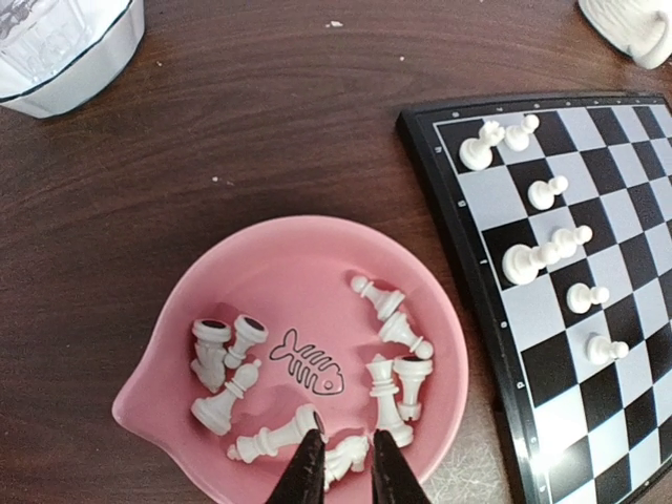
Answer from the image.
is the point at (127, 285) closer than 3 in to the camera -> no
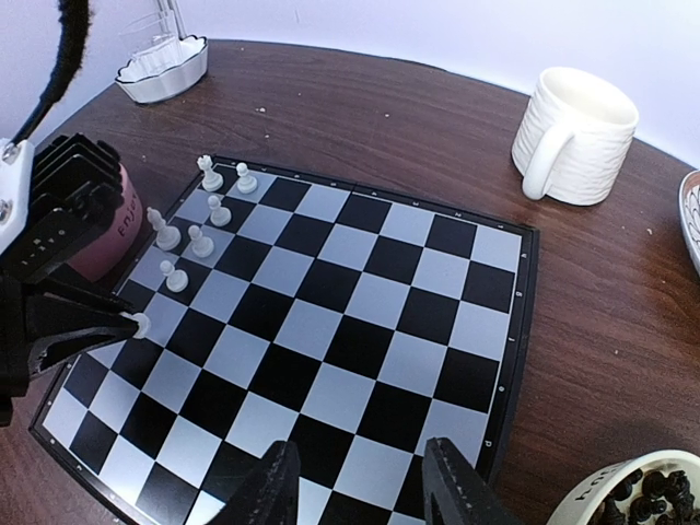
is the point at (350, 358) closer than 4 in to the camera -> no
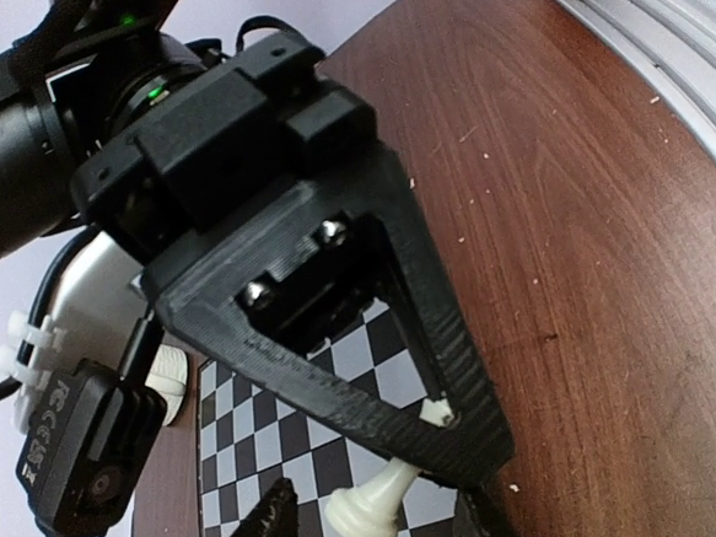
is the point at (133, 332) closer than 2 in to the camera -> no
